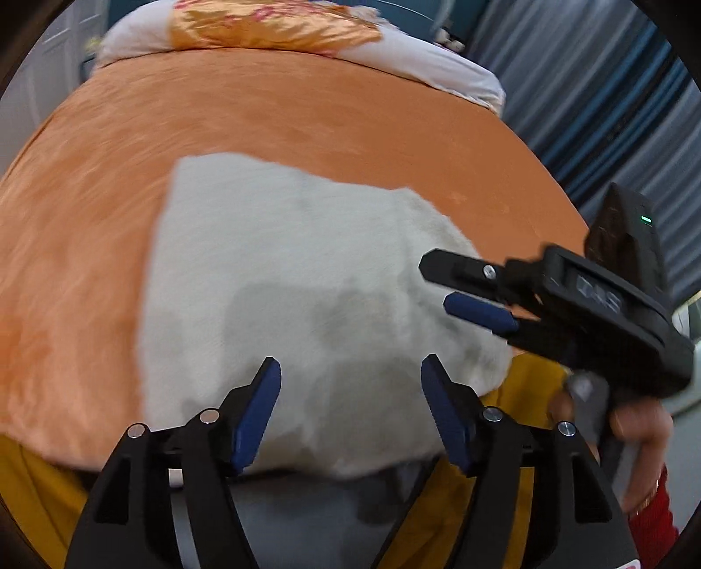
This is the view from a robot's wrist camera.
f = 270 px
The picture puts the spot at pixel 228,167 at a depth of 25.4 cm.
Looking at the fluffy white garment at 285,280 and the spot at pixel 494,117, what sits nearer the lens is the fluffy white garment at 285,280.
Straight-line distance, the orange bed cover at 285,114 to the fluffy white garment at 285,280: 32.2 cm.
